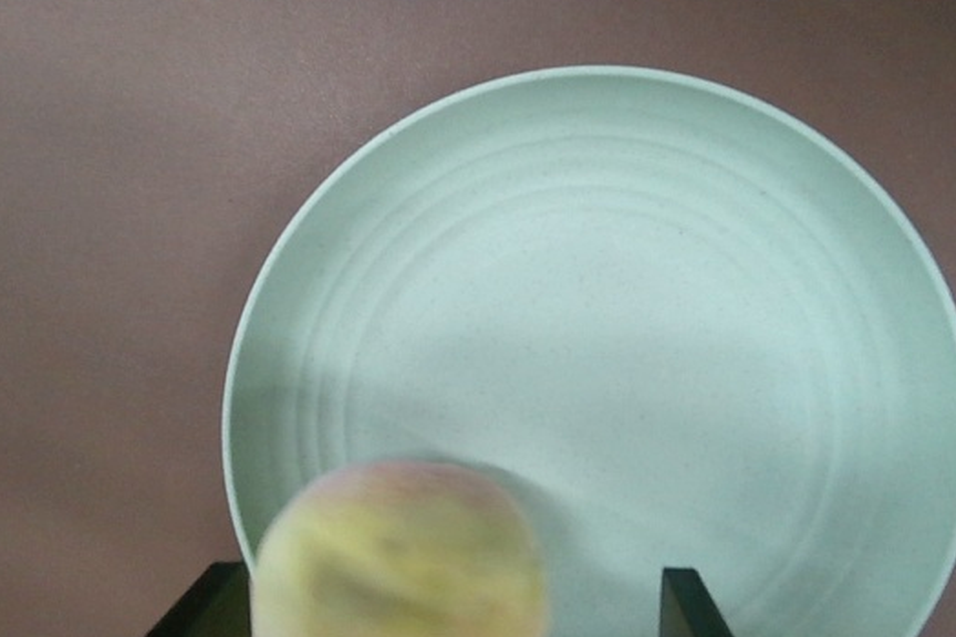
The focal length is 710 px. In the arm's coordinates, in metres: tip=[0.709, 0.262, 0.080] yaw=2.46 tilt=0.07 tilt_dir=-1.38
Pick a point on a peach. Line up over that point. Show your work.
Peach: at (400, 595)
Going straight down, the gripper lands at: (480, 509)
Error right in the picture ≈ -0.020 m
Error up in the picture ≈ -0.014 m
Picture right, in the arm's axes = (cos(yaw), sin(yaw)) = (cos(2.46), sin(2.46)) = (-0.777, 0.630)
Picture up, in the arm's axes = (-sin(yaw), cos(yaw)) = (-0.630, -0.777)
Move = error right * picture right + error up * picture up = -0.020 * (-0.777, 0.630) + (-0.014) * (-0.630, -0.777) = (0.024, -0.002) m
Goal = tip + move = (0.709, 0.262) + (0.024, -0.002) = (0.733, 0.260) m
Length of the move = sqrt(0.024^2 + (-0.002)^2) = 0.024 m
Lined up already (within 0.02 m)? 0.024 >= 0.02, so no
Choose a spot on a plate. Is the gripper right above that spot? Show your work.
Plate: at (610, 287)
Going straight down, the gripper lands at: (480, 509)
Error right in the picture ≈ 0.041 m
Error up in the picture ≈ 0.067 m
Picture right, in the arm's axes = (cos(yaw), sin(yaw)) = (cos(2.46), sin(2.46)) = (-0.777, 0.630)
Picture up, in the arm's axes = (-sin(yaw), cos(yaw)) = (-0.630, -0.777)
Move = error right * picture right + error up * picture up = 0.041 * (-0.777, 0.630) + 0.067 * (-0.630, -0.777) = (-0.074, -0.026) m
Goal = tip + move = (0.709, 0.262) + (-0.074, -0.026) = (0.635, 0.236) m
Length of the move = sqrt((-0.074)^2 + (-0.026)^2) = 0.078 m
Lined up (within 0.02 m)? 0.078 >= 0.02, so no
